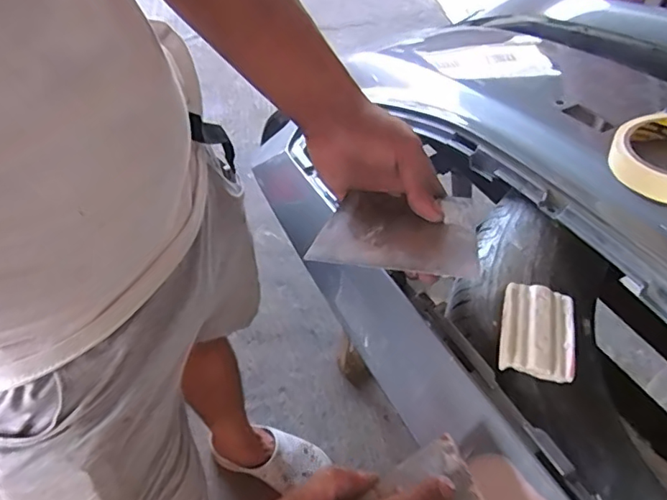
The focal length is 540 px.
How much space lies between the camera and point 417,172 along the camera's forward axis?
1.336ft

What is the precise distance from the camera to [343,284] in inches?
19.21

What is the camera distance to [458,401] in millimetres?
368

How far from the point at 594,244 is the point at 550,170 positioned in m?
0.075

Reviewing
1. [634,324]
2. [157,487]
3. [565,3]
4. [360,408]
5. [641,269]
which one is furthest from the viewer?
[360,408]

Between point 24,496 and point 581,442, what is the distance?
411 millimetres

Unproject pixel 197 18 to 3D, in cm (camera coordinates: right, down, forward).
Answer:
(-9.9, -16.8, 39.2)

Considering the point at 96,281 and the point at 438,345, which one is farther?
the point at 438,345

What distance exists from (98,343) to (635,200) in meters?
0.424

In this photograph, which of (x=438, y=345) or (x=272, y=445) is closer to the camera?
(x=438, y=345)

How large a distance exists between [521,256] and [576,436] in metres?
0.142

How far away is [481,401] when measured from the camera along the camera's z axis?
0.356 meters

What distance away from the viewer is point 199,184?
0.475 m

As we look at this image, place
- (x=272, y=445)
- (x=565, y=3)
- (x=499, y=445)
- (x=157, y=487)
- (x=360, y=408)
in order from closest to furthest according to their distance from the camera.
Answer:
(x=499, y=445) → (x=157, y=487) → (x=565, y=3) → (x=272, y=445) → (x=360, y=408)

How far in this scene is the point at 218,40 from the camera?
400mm

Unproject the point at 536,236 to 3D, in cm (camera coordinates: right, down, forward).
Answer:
(16.9, -1.1, 45.0)

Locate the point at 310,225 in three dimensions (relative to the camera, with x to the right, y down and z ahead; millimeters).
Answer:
(-61, -64, 1427)

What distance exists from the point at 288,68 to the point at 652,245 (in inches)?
11.46

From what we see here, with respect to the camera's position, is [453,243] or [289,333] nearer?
[453,243]

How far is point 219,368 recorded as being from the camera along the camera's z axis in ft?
3.089

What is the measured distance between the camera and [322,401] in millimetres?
1278

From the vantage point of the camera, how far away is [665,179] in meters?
0.387

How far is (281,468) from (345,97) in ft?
2.997
